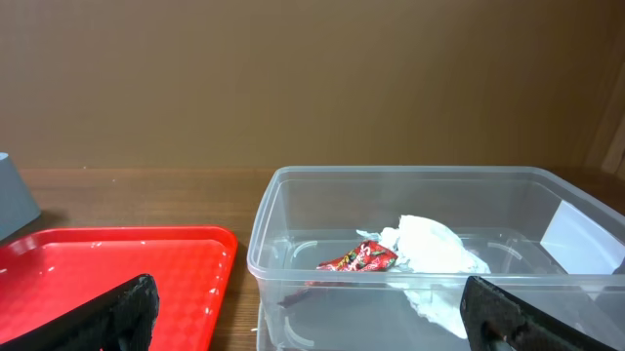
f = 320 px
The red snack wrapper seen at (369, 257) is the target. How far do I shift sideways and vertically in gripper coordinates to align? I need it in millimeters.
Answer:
It's 66 millimeters right and 161 millimeters down.
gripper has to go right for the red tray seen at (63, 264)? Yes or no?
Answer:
no
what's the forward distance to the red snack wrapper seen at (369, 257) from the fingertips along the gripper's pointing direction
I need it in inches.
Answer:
8.4 inches from the fingertips.
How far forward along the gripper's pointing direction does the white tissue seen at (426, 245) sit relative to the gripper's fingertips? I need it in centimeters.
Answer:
18.6 centimeters in the pointing direction.
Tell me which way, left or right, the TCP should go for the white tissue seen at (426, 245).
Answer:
Right for the white tissue seen at (426, 245).
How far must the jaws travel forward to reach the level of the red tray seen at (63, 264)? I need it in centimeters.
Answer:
Close to 23.0 centimeters.
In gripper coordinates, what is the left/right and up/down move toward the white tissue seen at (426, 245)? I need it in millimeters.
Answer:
The gripper should go 115 millimeters right and 123 millimeters down.
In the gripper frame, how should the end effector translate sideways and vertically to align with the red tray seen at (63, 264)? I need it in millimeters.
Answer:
In the gripper frame, pointing the fingers straight at the red tray seen at (63, 264) calls for a shift of 303 millimeters left and 189 millimeters down.
